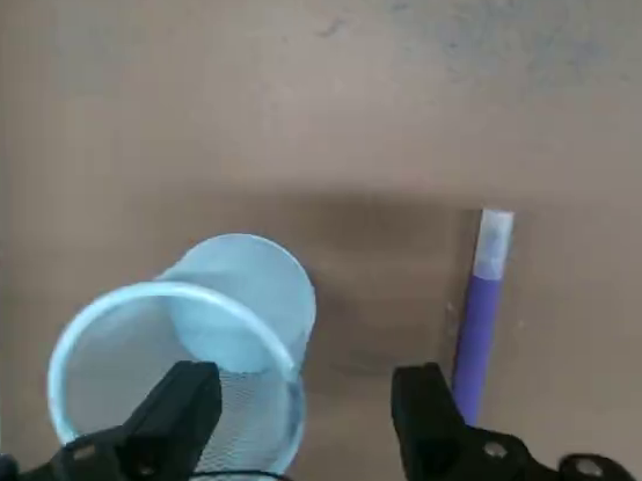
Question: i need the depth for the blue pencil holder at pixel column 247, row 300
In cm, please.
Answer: about 15.5 centimeters

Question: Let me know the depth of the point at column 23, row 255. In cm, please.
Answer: about 25.3 centimeters

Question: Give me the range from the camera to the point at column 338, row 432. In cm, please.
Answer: about 26.5 centimeters

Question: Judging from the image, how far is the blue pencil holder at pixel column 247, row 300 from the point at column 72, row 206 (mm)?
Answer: about 147 millimeters

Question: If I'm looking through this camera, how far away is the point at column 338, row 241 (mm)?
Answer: about 240 millimeters

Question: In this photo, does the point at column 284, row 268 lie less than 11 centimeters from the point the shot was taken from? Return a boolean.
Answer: false

